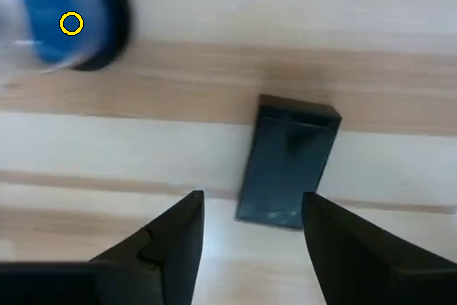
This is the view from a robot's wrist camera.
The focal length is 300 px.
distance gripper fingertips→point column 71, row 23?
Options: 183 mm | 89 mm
89 mm
